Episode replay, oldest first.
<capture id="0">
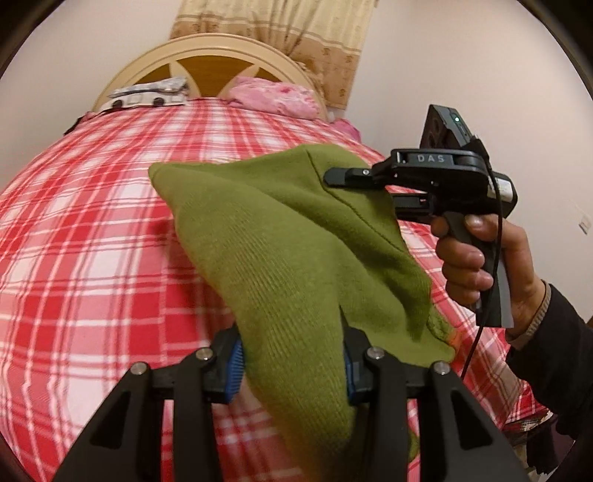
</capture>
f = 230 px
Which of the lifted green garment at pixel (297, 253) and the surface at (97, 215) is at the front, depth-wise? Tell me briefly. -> The lifted green garment at pixel (297, 253) is in front.
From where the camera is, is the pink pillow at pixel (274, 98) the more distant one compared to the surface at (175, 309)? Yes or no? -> Yes
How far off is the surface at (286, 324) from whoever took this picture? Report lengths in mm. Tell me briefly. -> Roughly 88 millimetres from the viewpoint.
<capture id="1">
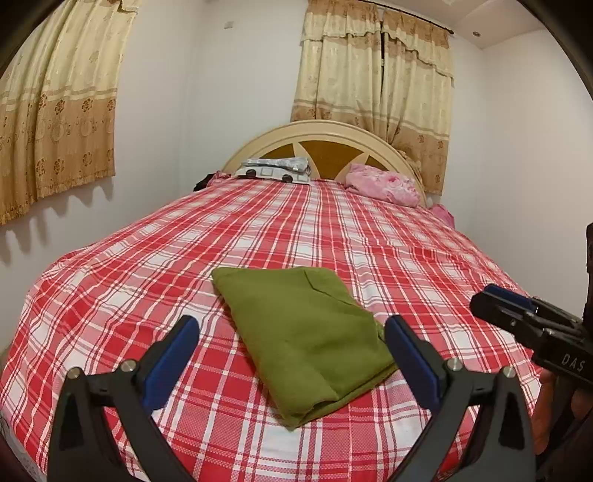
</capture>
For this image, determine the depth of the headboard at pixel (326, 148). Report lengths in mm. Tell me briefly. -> It's about 1650 millimetres away.
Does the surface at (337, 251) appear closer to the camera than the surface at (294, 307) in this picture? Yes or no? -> No
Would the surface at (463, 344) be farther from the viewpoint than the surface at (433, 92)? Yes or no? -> No
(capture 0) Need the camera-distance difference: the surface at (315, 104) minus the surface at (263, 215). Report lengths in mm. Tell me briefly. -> by 999 millimetres
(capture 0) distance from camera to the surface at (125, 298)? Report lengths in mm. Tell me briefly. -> Looks like 165 millimetres.
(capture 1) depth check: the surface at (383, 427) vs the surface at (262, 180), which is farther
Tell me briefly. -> The surface at (262, 180), by depth.
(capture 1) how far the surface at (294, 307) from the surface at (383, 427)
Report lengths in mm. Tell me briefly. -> Looks like 202 millimetres.
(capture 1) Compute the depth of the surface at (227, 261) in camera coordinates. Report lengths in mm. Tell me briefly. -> About 482 millimetres from the camera.
